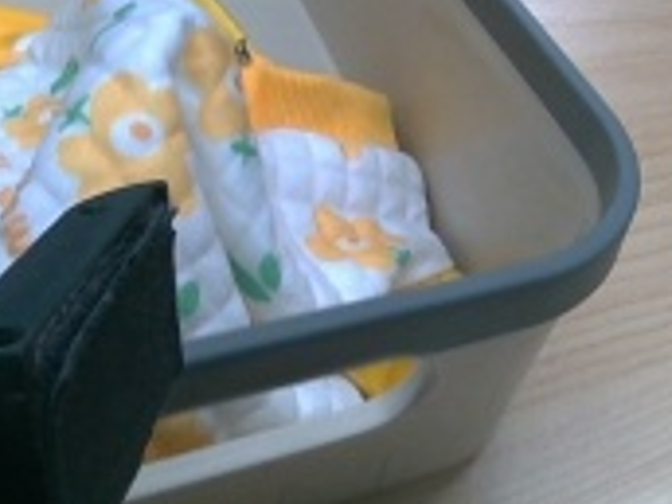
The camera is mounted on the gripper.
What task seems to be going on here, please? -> Handling clothes in a basket
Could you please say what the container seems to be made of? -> Plastic, it seems
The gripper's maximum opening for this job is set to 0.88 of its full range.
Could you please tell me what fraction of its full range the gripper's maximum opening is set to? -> 0.88
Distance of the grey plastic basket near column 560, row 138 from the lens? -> 18.7 cm.
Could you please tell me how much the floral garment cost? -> I can't tell from the photo.
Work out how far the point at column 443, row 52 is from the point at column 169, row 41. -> 9.2 cm.
